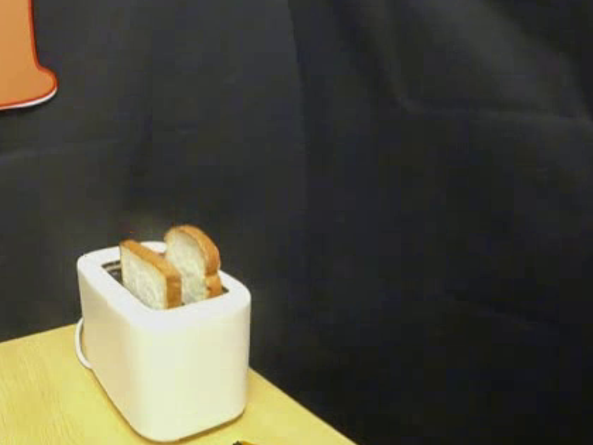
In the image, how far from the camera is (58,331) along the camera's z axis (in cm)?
55.3

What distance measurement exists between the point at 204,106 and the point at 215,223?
23.6 cm

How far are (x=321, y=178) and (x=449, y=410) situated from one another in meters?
0.535

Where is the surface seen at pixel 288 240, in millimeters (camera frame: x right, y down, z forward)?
(-16, 42, 931)

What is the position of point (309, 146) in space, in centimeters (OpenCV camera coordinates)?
(3.2, -16.4, 87.0)

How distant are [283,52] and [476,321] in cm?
64.5

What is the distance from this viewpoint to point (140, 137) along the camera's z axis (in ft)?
2.202

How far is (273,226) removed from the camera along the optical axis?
2.940 ft

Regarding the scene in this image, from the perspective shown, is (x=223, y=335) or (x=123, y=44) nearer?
(x=223, y=335)

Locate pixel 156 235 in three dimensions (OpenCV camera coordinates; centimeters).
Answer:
(-23.3, 2.4, 72.3)

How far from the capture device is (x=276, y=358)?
982mm

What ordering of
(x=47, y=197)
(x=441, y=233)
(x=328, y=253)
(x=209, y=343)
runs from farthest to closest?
(x=328, y=253) > (x=441, y=233) > (x=47, y=197) > (x=209, y=343)

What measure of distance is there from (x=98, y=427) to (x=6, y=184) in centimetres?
40.8

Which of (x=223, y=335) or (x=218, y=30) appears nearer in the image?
(x=223, y=335)

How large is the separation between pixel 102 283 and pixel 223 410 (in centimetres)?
17.8

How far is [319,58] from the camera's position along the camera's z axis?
0.813m

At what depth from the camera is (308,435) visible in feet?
1.279

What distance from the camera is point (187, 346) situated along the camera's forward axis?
335 mm

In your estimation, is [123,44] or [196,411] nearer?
[196,411]

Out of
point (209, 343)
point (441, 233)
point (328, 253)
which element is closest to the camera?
point (209, 343)

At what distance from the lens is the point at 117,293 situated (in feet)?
1.157

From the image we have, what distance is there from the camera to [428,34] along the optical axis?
66.6cm

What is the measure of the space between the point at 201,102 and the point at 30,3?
337 mm
